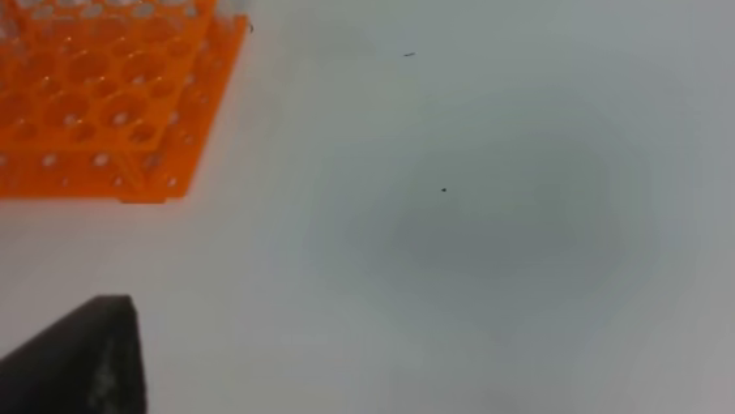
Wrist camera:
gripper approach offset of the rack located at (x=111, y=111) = 36.0 cm
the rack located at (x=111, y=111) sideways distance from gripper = left 17.8 cm
